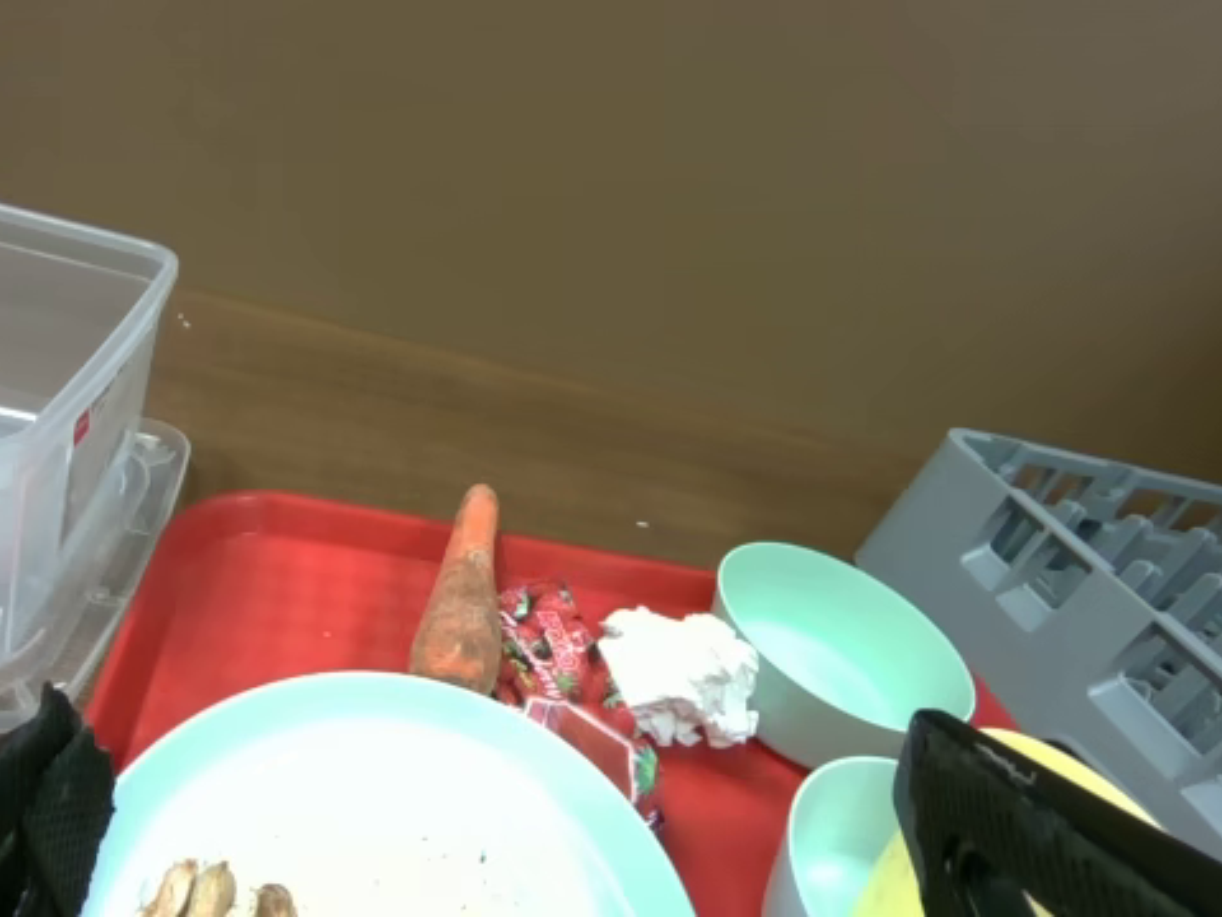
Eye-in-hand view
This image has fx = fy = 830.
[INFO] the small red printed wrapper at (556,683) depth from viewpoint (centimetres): 34.3
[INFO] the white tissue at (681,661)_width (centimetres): 5.5
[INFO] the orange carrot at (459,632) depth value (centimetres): 31.6
